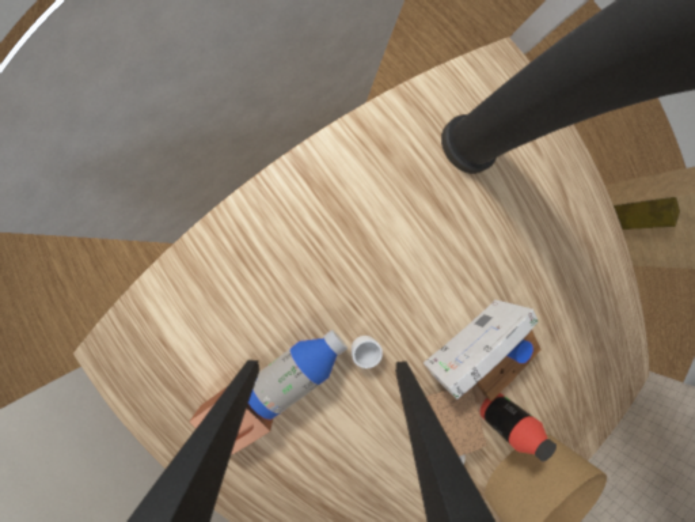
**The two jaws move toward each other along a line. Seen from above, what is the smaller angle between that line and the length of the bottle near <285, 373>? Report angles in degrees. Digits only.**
39

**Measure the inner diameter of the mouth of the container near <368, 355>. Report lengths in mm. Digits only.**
33

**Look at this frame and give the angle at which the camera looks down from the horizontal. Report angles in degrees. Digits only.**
84

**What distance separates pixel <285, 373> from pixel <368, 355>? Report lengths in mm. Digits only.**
117

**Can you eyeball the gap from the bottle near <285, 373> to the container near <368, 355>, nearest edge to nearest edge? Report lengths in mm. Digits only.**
10

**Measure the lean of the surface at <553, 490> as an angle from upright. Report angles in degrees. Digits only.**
0

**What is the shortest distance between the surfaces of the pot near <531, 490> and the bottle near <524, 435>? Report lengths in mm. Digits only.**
121

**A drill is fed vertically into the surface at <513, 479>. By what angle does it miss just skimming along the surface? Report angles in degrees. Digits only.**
1

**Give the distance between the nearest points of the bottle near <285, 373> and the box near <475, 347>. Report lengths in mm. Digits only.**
118

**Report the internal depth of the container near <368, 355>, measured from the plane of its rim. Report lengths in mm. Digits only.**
21

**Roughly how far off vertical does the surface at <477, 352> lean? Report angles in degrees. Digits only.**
1

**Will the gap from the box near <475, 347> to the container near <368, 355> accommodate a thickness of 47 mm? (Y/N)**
Y

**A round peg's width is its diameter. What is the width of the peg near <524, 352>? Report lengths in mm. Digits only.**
33

